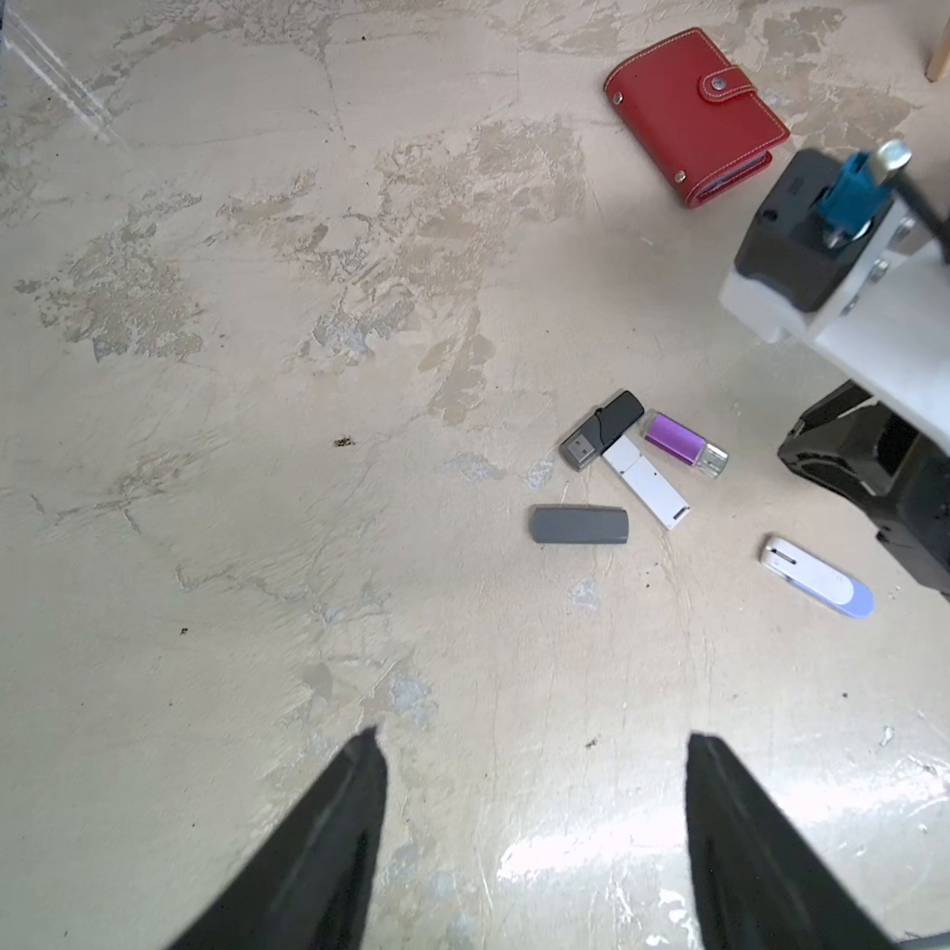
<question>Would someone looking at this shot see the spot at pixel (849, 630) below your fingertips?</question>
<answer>no</answer>
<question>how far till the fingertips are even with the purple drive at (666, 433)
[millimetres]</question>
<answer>around 222 millimetres</answer>
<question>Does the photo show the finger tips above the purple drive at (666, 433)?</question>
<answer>no</answer>
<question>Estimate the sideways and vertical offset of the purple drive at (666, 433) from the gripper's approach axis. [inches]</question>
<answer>right: 2.8 inches, then down: 1.5 inches</answer>
